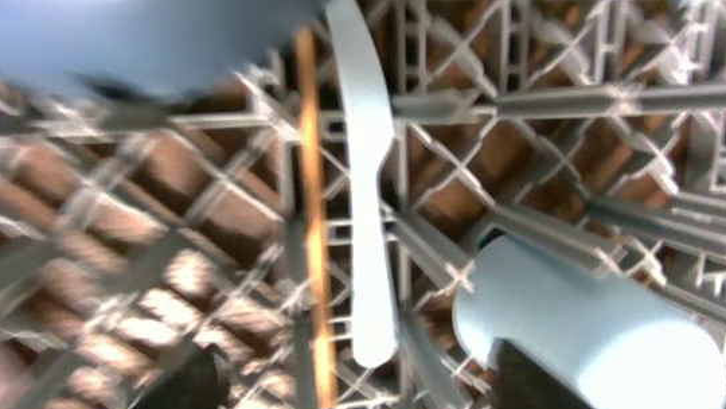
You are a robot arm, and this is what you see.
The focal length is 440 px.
Prompt: I need to know which is nearer the camera, point (164, 63) or point (316, 245). Answer in a sentence.
Response: That's point (164, 63).

Prompt: Could you estimate how far point (629, 71) is from the camera, in cm? Answer in a sentence.
Response: Point (629, 71) sits about 21.5cm away.

Prompt: How far into the scene is point (369, 222), counting from the camera, in cm? Tell me briefly.
Response: Maybe 19.5cm.

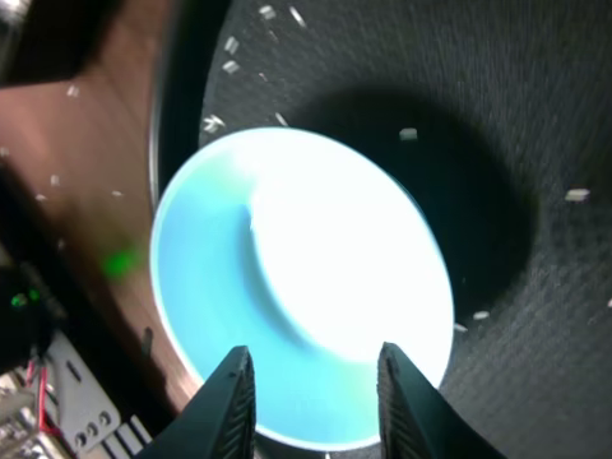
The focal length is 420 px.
Prompt: I need to know which is nearer the camera, point (408, 378) or point (378, 36). Answer in a sentence.
Response: That's point (408, 378).

Prompt: Could you estimate how far point (556, 348) is from the camera, in cm? Answer in a sentence.
Response: Point (556, 348) sits about 15.3cm away.

Prompt: How far into the scene is point (457, 190), counting from the camera, in cm? Tell me briefly.
Response: Maybe 15.7cm.

